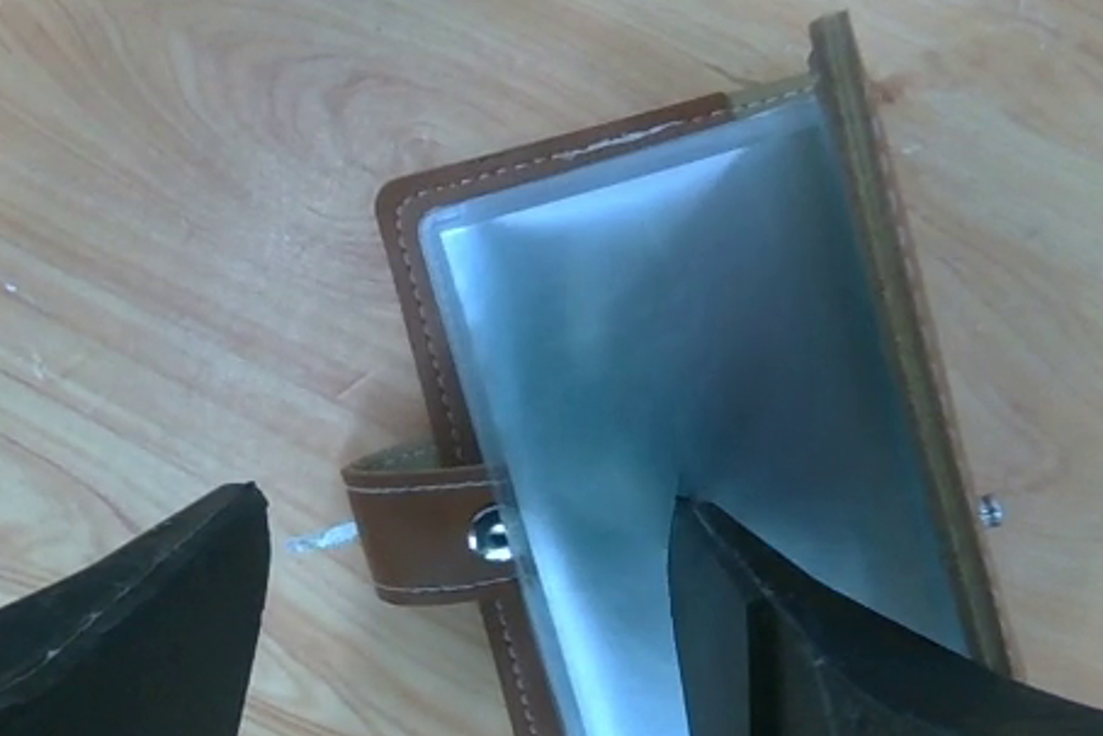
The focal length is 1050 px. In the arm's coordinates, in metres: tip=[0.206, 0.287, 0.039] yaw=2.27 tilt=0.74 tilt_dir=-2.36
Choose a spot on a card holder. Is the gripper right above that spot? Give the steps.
Card holder: pixel (426, 496)
Where the gripper would land: (467, 504)
Offset right in the picture ≈ -0.007 m
Offset up in the picture ≈ 0.002 m
Picture right, in the arm's axes = (cos(yaw), sin(yaw)) = (cos(2.27), sin(2.27)) = (-0.644, 0.765)
Picture up, in the arm's axes = (-sin(yaw), cos(yaw)) = (-0.765, -0.644)
Move = offset right × picture right + offset up × picture up = -0.007 × (-0.644, 0.765) + 0.002 × (-0.765, -0.644) = (0.003, -0.007) m
New position = tip + move = (0.206, 0.287) + (0.003, -0.007) = (0.209, 0.280) m
Length of the move = √(0.003² + (-0.007)²) = 0.008 m
Lined up (within 0.02 m)? 0.008 < 0.02, so yes
